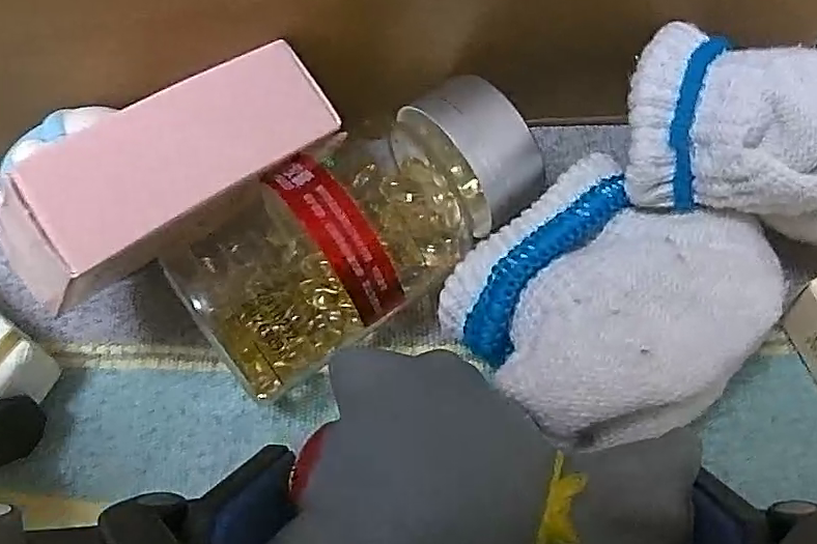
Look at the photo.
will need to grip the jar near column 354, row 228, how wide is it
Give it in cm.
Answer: The physical width of the jar near column 354, row 228 comes out to 4.3 cm.
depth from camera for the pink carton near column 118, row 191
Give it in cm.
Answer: The pink carton near column 118, row 191 appears at a camera distance of 14.8 cm.
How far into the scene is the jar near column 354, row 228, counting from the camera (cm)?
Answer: Seen from the camera, the jar near column 354, row 228 lies at a depth of 16.9 cm.
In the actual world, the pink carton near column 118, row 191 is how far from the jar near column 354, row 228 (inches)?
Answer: Taking depth into account, the pink carton near column 118, row 191 and the jar near column 354, row 228 are 2.1 in apart.
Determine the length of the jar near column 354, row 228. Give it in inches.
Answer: The real-world length of the jar near column 354, row 228 comes to approximately 3.6 in.
